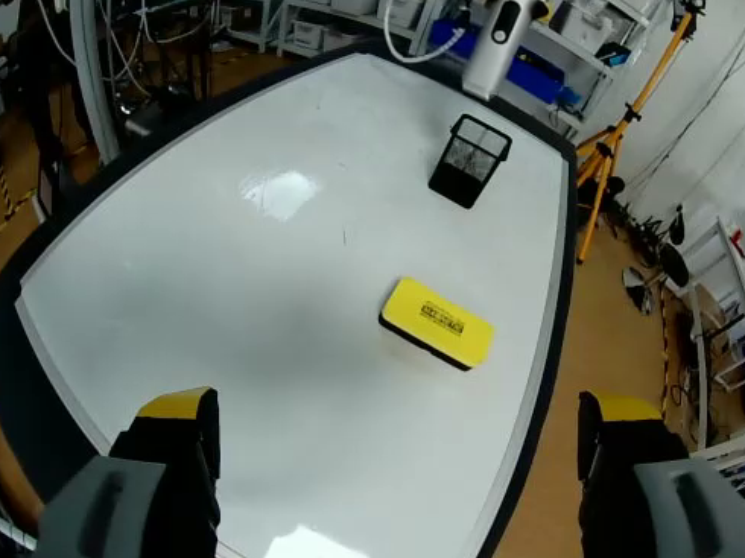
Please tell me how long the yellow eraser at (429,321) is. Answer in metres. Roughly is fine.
0.11
